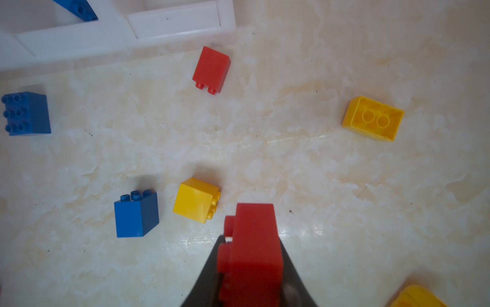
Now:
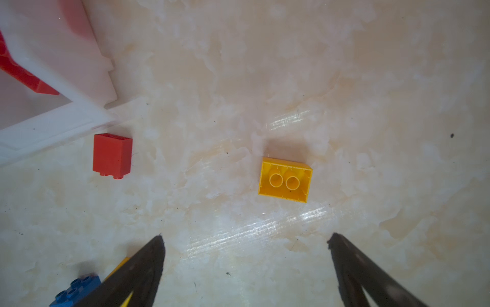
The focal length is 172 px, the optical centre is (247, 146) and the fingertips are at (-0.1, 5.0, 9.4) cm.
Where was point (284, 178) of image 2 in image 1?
[376, 115]
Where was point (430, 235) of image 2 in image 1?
out of view
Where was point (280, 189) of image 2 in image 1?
[371, 125]
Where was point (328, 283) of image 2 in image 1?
[388, 238]
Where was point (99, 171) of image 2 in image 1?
[197, 81]
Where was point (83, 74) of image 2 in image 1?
out of view
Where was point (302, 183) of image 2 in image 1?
[392, 123]
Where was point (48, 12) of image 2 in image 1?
out of view
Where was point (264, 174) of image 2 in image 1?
[359, 108]
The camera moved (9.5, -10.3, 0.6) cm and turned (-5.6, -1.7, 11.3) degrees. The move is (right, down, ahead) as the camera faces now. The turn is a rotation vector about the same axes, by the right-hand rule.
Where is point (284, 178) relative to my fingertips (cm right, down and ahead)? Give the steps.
Match in image 1: (376, 115)
Lens distortion: small
Corrected for the turn = (376, 115) rotated by (5.6, 1.7, -11.3) degrees = (377, 70)
Parallax in y = 70 - 178 = -108 px
Pixels from centre = 70 - 146 = -76 px
Depth = (focal length · move down - pixels from centre · move ahead) / parallax = (172 · (-10.3) - (-76) · 0.6) / (-108) = (-1771.6 - (-45.6)) / (-108) = -1726 / (-108) = 16.0 cm
Right of the camera ≈ 3.4 cm
Down from the camera ≈ 2.8 cm
Offset = (right, down, depth) - fingertips = (3.4, 2.8, 16.0) - (-0.1, 5.0, 9.4) = (3.5, -2.2, 6.6) cm
If I closed now, would that point be between the fingertips? no
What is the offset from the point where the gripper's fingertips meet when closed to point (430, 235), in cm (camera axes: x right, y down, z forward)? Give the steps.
Match in image 1: out of view, so can't triangulate
Estimated depth ≈ 18.5 cm
Right of the camera ≈ 19.8 cm
Down from the camera ≈ 9.0 cm
Offset = (right, down, depth) - fingertips = (19.8, 9.0, 18.5) - (-0.1, 5.0, 9.4) = (19.9, 4.0, 9.1) cm
If I closed now, would that point be between the fingertips? no
